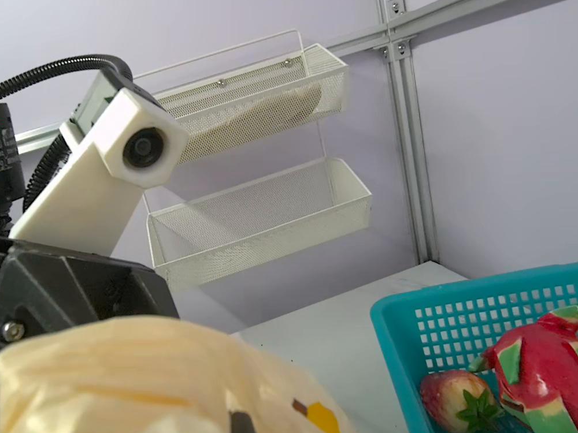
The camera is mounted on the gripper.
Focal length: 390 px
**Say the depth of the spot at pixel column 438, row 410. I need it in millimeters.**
around 413 millimeters

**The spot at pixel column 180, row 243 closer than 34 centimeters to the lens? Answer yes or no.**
no

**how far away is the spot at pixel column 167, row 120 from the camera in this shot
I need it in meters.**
around 0.163 meters

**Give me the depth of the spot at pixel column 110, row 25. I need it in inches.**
around 22.2 inches

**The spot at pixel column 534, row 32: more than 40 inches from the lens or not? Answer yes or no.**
no

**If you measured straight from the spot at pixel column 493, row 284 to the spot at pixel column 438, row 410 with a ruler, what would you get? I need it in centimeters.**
around 14.4 centimeters

